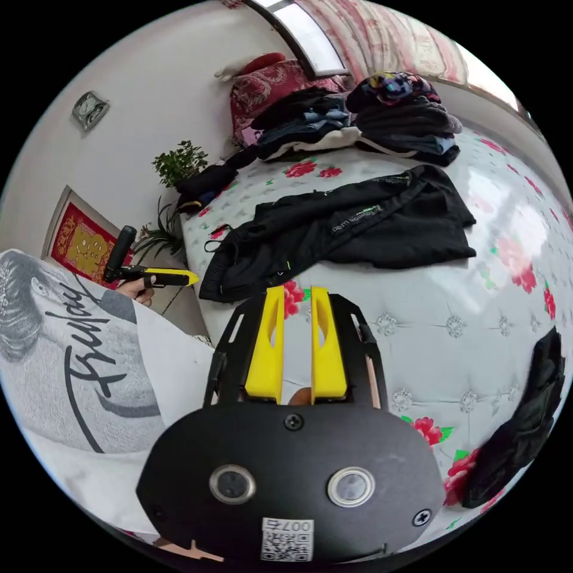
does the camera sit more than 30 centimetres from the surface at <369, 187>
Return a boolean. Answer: true
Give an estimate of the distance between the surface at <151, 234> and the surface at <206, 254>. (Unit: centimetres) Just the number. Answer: 143.5
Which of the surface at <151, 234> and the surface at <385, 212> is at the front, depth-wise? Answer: surface at <385, 212>
